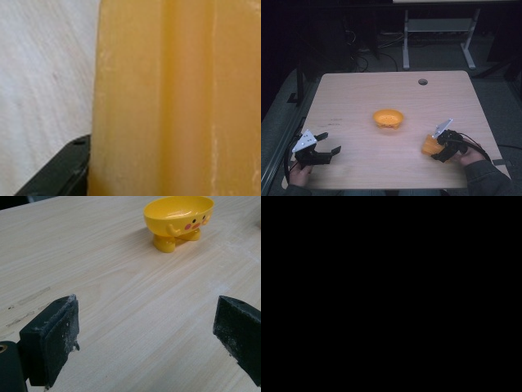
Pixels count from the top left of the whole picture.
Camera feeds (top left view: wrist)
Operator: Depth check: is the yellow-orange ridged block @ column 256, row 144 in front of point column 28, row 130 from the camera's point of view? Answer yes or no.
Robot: yes
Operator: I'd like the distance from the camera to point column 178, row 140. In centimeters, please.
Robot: About 6.9 cm from the camera.
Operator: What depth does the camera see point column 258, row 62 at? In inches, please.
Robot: That's 2.6 in.
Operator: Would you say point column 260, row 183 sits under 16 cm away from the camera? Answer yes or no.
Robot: yes
